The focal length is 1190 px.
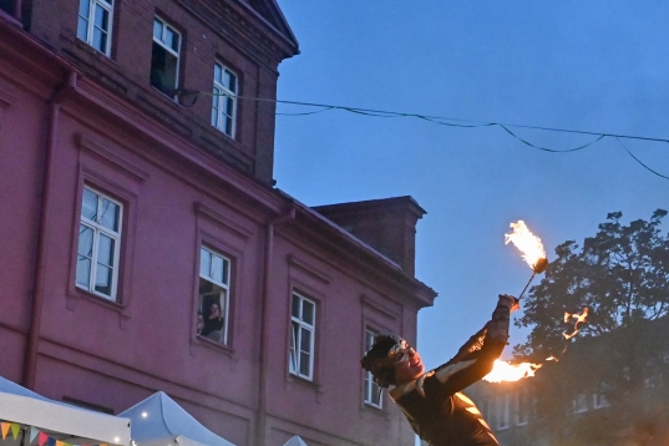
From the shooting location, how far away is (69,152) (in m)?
21.1

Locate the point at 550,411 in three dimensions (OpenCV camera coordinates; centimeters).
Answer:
(698, 613, 3787)

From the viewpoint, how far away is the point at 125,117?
869 inches

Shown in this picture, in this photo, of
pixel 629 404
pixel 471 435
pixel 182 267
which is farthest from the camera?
pixel 629 404

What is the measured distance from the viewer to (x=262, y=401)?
25074 millimetres

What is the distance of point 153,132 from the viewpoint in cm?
2278

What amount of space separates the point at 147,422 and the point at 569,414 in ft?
75.9

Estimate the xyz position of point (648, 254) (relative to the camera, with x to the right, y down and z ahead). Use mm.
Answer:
(10184, 1009, 37839)

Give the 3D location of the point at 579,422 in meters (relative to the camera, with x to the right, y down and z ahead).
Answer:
(7.77, 6.34, 36.88)

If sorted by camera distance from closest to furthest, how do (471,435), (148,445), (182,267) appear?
(471,435), (148,445), (182,267)

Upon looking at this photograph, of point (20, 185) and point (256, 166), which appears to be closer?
point (20, 185)

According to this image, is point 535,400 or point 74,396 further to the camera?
point 535,400

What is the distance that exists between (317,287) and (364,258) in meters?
2.23

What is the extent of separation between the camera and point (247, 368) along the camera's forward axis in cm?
2495

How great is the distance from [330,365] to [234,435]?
439 centimetres

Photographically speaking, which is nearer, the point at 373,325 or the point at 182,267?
the point at 182,267

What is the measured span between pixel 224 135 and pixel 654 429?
16801 mm

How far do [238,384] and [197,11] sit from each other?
7.76 metres

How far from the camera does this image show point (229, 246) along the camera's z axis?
25.3 metres

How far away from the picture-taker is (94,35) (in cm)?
2257

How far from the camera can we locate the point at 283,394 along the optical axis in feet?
85.4

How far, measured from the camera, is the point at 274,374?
25821mm

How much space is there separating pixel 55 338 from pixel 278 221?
7681 millimetres
